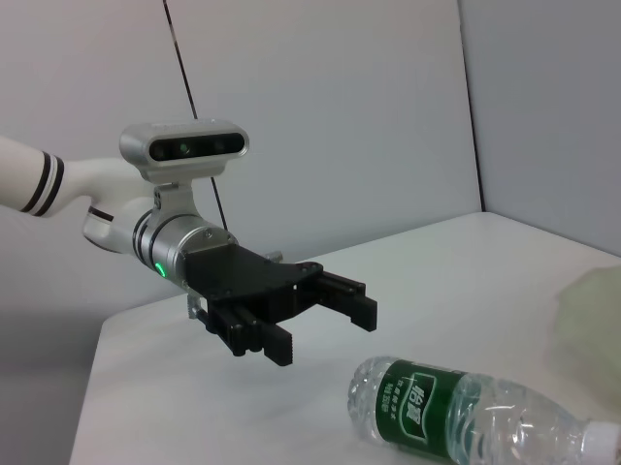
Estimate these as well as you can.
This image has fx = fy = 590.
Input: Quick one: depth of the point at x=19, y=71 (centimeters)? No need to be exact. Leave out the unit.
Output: 75
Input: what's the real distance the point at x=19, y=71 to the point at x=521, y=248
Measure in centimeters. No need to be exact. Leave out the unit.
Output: 68
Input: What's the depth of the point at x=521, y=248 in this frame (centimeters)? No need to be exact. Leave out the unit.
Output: 76
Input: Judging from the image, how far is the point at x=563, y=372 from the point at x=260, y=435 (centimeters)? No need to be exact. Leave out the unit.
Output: 25
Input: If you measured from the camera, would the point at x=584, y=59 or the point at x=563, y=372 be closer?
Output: point at x=563, y=372
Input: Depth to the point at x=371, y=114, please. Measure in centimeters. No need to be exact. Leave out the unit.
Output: 87
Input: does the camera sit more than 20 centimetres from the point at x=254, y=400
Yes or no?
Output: yes
